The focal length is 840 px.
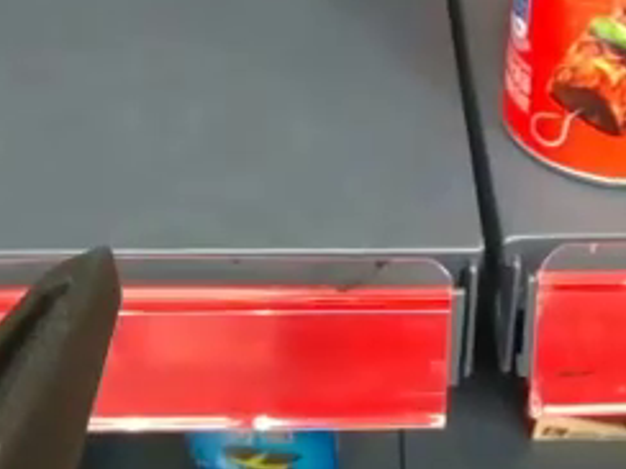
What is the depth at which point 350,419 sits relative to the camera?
0.719 ft

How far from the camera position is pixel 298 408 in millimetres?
219

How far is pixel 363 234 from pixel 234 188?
0.04 metres

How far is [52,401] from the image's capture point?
9.8 cm

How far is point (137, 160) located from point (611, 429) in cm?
47.9

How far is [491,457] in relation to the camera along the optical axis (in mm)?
605

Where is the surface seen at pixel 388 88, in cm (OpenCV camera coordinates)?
(2.3, -4.2, 24.9)

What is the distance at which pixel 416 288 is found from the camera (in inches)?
8.06

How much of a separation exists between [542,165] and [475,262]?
3.8 centimetres

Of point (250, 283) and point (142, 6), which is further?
point (142, 6)

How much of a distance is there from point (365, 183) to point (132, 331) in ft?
0.23

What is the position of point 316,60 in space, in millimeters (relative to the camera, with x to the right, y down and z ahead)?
(2, -52, 260)

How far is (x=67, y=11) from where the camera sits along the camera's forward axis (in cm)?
28.4

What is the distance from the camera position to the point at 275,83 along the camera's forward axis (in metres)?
0.25

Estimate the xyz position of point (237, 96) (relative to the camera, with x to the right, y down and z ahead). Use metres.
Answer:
(-0.021, -0.040, 0.251)

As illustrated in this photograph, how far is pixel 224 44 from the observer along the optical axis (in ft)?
0.88

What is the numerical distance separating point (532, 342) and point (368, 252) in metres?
0.05

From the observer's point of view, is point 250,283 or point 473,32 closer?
point 250,283

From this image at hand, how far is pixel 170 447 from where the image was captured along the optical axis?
2.036 ft

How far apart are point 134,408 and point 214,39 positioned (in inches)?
4.65
